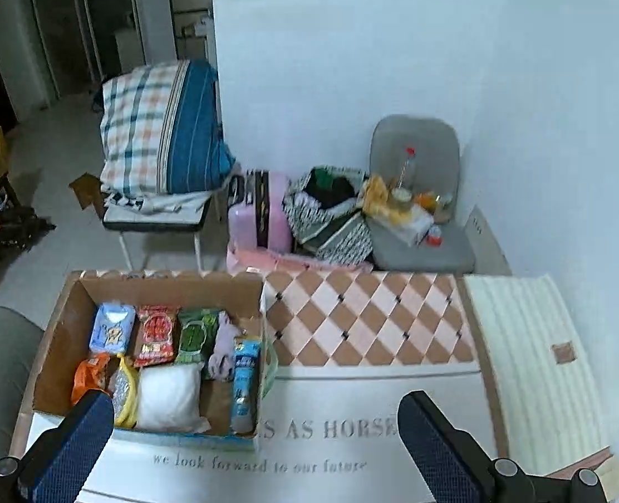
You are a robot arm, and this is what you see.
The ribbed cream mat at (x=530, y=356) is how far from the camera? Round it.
60 cm

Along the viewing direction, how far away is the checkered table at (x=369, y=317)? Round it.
63 cm

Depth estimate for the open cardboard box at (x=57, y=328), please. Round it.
42 cm

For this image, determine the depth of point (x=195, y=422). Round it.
42 cm

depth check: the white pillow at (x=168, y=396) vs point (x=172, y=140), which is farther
point (x=172, y=140)

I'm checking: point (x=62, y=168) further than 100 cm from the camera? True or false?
true

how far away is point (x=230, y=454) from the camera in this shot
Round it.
43 cm

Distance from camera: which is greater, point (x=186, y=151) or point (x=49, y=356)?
point (x=186, y=151)

